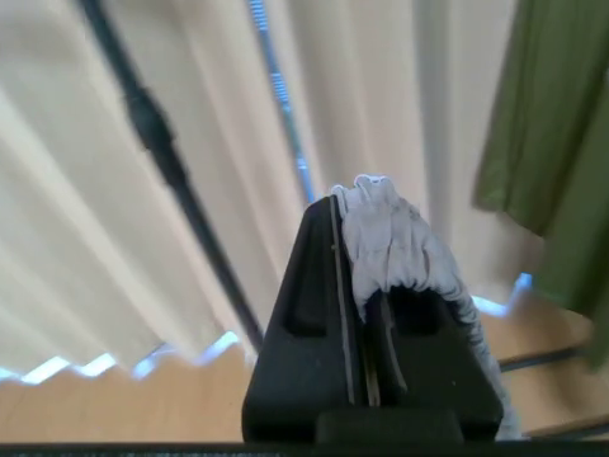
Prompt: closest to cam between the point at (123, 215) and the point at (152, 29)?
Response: the point at (152, 29)

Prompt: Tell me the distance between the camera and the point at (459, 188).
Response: 67.0 cm

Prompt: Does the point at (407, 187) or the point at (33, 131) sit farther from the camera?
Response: the point at (407, 187)

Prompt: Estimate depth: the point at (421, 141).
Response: 59.0 cm

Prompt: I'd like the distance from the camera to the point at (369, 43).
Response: 50.2 cm

